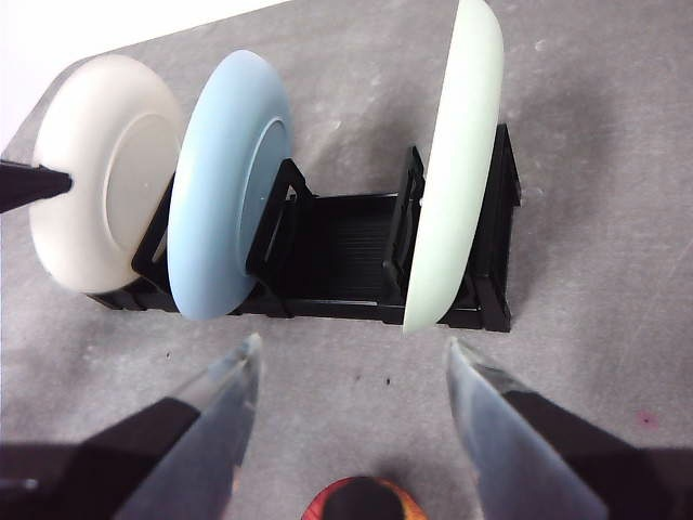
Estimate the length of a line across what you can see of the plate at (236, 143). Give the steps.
Physical size ~ 18.0 cm
Opposite edges: (190, 318), (261, 57)
Size in pixels = sqrt((261 - 190)**2 + (318 - 57)**2) = 270 px
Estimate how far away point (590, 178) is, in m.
0.37
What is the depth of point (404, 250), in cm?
34.4
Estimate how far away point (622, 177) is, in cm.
35.7
